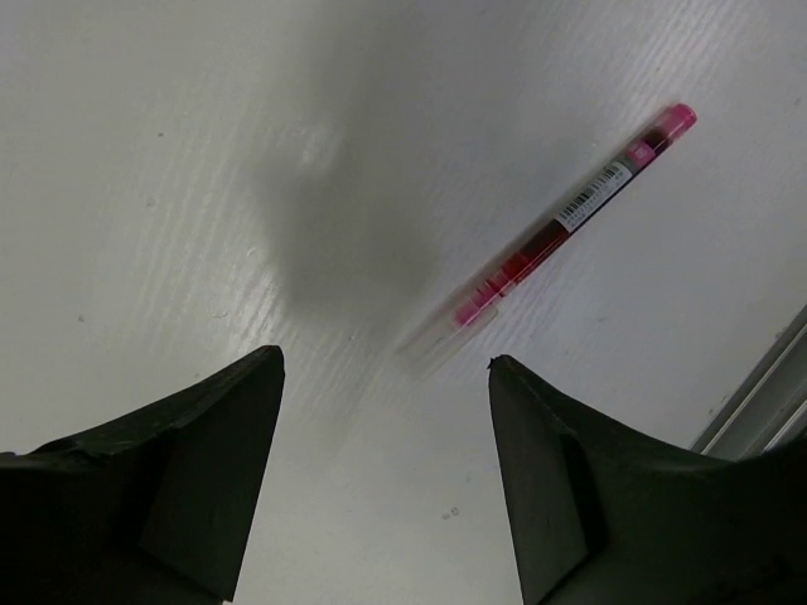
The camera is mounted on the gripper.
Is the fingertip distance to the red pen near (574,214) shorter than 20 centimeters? yes
